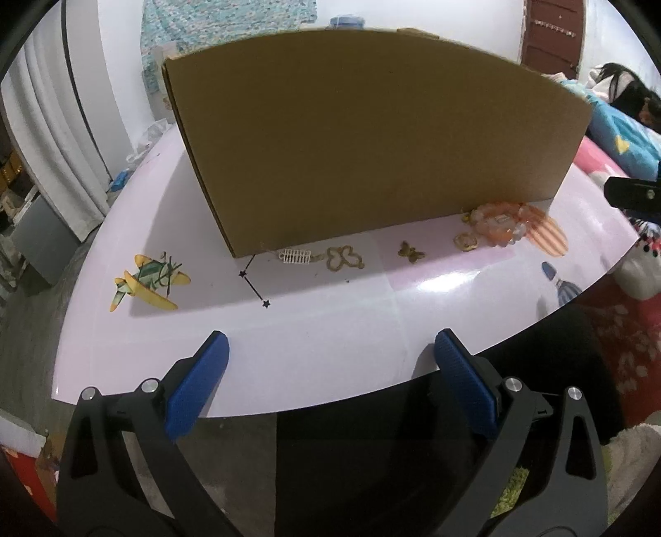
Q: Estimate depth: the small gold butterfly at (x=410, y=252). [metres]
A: approximately 0.155m
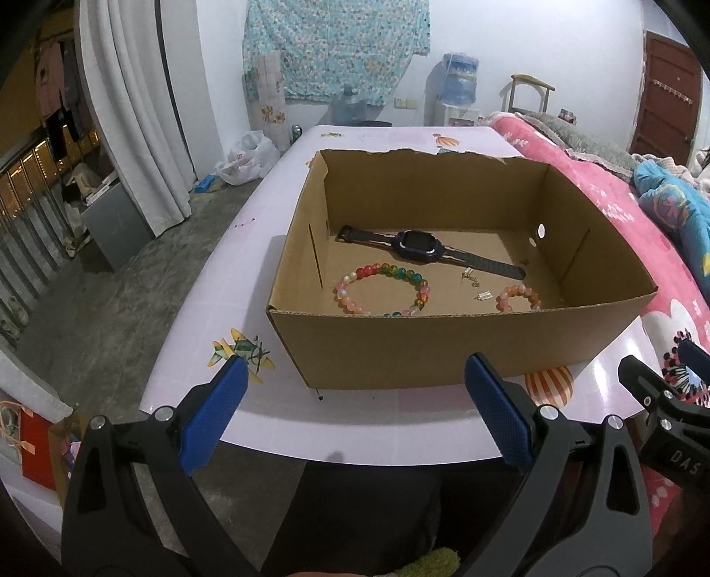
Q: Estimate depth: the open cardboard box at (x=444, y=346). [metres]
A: approximately 0.153m
